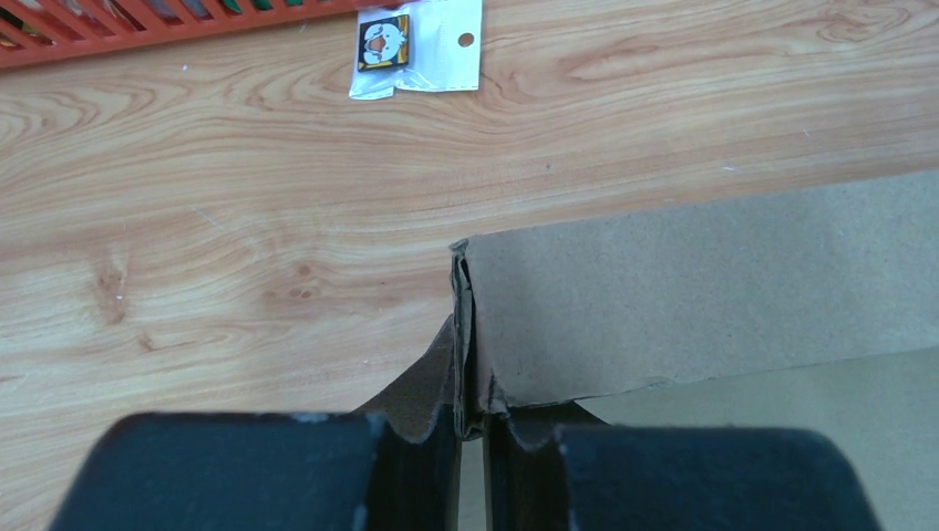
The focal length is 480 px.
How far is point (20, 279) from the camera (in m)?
0.223
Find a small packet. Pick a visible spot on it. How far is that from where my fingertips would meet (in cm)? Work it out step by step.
Where the fingertips would meet: pixel (473, 326), depth ≈ 14.9 cm
Small packet: pixel (419, 47), depth ≈ 23.3 cm
Forward = object depth - fingertip depth = 23.3 - 14.9 = 8.4 cm
Right of the fingertips ≈ -2.7 cm
Down from the fingertips ≈ -12.7 cm
Distance = √(forward² + right² + down²) = √(8.4² + (-2.7)² + (-12.7)²) = 15.5 cm
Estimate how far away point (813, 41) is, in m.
0.233
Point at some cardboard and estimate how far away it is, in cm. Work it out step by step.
Position in the image: (767, 282)
Edges: (685, 207), (709, 377)
Apparent size = √((709 - 685)² + (377 - 207)²) = 172 px
Real size ≈ 2.8 cm
Depth = focal length × real size / apparent size = 480 × 2.8 / 172 = 7.8 cm
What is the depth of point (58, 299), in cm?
22.1
